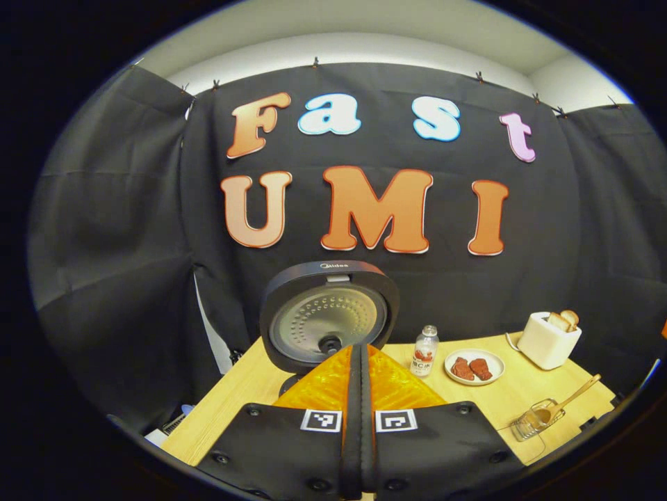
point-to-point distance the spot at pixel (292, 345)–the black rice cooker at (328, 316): 3.5 inches
